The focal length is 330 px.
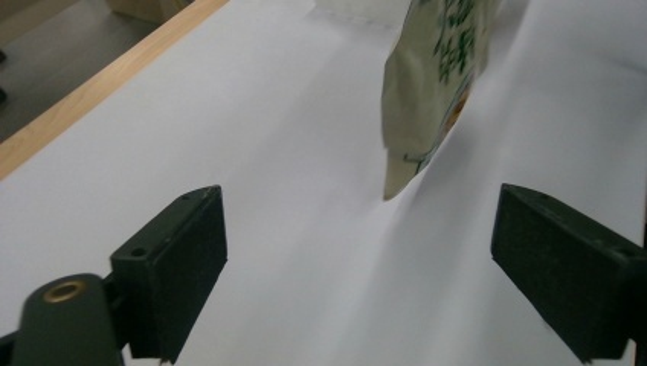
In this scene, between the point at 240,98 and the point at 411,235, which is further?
the point at 240,98

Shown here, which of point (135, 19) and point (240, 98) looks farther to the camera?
point (135, 19)

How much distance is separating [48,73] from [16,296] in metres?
1.697

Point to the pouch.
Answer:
[432, 84]

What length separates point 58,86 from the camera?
4.670ft

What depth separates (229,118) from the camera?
0.330 m

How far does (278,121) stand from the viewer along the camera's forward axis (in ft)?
1.051

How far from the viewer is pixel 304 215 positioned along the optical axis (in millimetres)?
258

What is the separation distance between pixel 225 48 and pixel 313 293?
12.46 inches

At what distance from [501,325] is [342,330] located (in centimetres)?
9.7

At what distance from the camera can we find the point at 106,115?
1.157 feet

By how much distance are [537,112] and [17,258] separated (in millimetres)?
454

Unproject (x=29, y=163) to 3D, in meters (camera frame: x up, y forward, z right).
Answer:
(0.019, 0.322, -0.289)

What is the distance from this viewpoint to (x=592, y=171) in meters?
0.254

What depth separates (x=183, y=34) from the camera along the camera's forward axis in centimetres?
46.3

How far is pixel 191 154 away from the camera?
0.307 metres

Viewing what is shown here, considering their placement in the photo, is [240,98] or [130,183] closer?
[130,183]

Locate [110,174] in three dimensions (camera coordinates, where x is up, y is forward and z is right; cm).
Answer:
(0.8, 30.4, -19.7)
